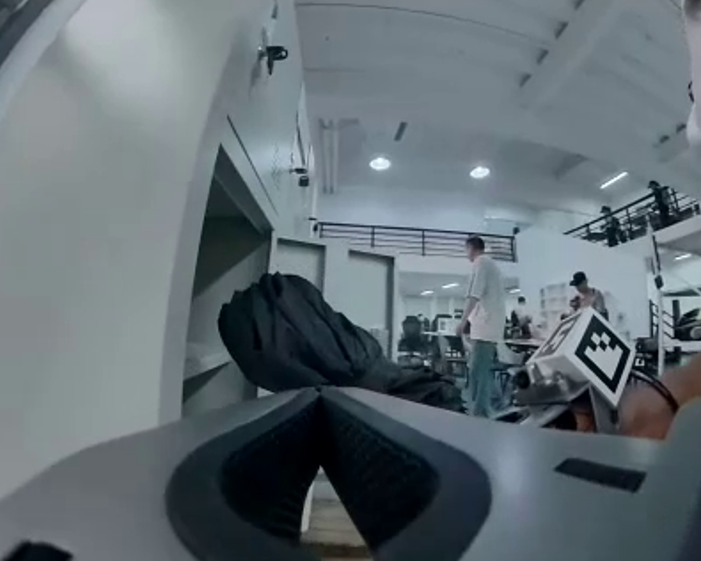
Depth-wise, of the spot at (394, 458) and the umbrella @ (299, 331), the nearer is the spot at (394, 458).
The distance between the lens and the spot at (535, 123) is one thousand seven hundred eighty-four millimetres.
Between the spot at (417, 474) and the spot at (112, 221), the one that lies farther from the camera is the spot at (112, 221).
